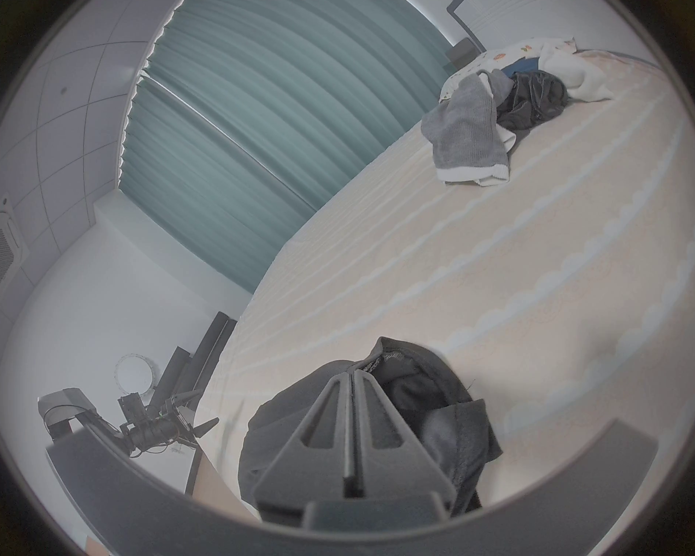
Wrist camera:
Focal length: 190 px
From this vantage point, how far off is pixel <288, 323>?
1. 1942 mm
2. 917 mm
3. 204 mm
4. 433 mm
4
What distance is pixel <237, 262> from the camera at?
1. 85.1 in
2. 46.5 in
1
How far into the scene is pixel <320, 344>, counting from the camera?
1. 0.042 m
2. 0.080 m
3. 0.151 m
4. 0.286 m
4
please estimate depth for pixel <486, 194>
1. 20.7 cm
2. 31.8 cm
1
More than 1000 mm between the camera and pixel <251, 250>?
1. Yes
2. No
1
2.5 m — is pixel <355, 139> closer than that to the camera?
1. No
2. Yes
2
